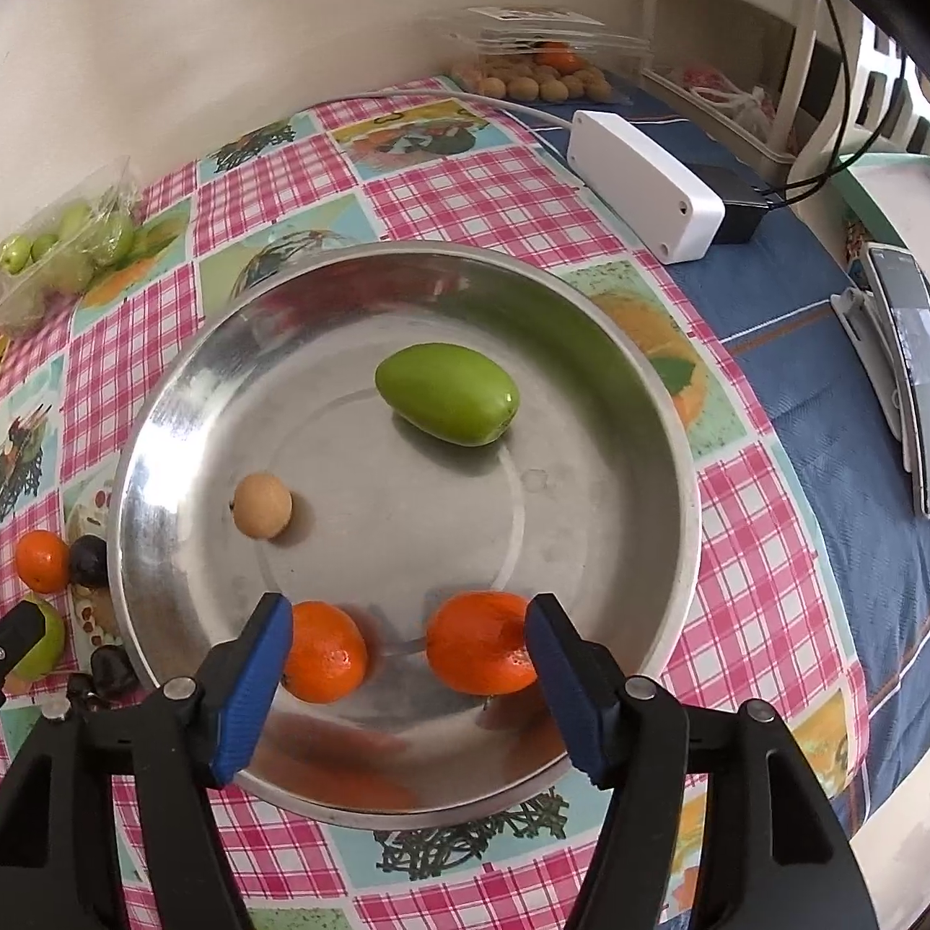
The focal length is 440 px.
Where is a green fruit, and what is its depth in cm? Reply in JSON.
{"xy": [448, 393], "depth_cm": 15.6}
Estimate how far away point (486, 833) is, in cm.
13.3
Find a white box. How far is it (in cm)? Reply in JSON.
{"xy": [646, 180], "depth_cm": 17.3}
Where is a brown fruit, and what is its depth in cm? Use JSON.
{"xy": [262, 506], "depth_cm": 16.6}
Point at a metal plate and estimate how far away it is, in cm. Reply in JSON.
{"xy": [661, 397], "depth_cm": 14.0}
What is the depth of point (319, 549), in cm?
18.1
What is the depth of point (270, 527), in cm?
16.9
